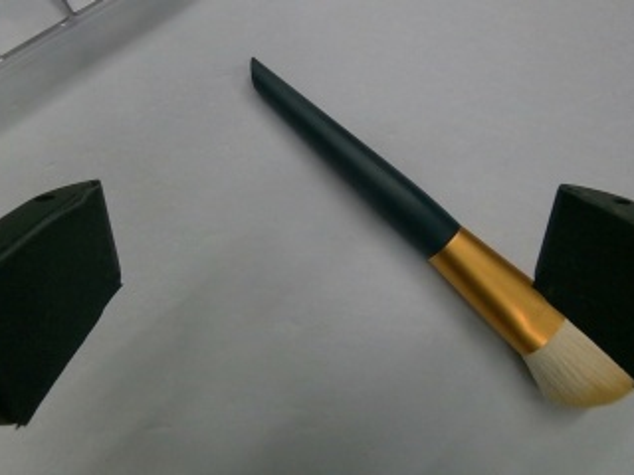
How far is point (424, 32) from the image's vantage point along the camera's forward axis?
186 millimetres

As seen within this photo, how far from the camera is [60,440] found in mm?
134

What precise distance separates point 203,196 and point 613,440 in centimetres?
17.3

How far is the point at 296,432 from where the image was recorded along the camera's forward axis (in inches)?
5.67

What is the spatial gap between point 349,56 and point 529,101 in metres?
0.079

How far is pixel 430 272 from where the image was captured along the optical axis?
0.163 metres

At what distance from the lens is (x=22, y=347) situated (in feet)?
0.200

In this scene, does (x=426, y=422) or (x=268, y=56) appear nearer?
(x=426, y=422)

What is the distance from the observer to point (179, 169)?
0.522 feet

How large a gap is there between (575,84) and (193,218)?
17.3 cm

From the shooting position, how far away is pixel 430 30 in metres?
0.187

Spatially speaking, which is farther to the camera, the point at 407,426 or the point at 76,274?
the point at 407,426

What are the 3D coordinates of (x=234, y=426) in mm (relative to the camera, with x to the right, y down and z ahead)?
(-27, 63, 142)

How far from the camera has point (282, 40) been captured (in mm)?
177

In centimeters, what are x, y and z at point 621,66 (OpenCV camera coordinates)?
(13.6, -7.6, 19.5)

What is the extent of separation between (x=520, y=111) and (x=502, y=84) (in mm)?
14

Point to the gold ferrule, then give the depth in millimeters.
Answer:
(496, 287), 149 millimeters

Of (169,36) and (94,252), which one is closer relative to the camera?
(94,252)
